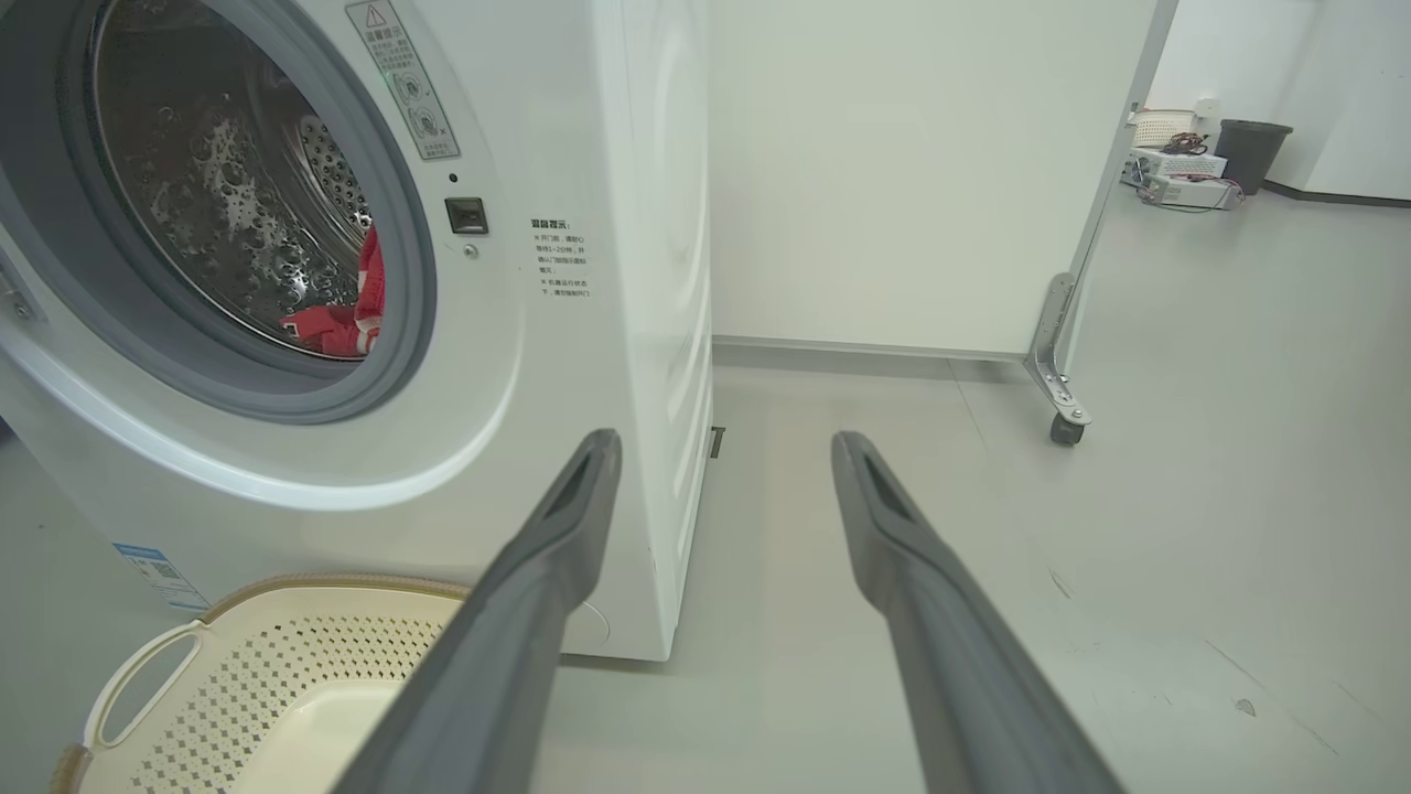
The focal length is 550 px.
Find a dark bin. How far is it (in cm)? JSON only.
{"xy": [1251, 139], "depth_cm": 191.8}
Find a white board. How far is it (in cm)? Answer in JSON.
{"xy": [918, 117], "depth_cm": 71.9}
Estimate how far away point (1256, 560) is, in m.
0.63
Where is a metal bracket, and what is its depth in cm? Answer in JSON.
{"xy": [1041, 362], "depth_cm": 89.9}
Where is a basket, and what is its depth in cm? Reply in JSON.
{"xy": [257, 720], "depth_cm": 46.1}
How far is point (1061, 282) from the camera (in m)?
0.82
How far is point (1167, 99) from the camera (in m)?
2.09
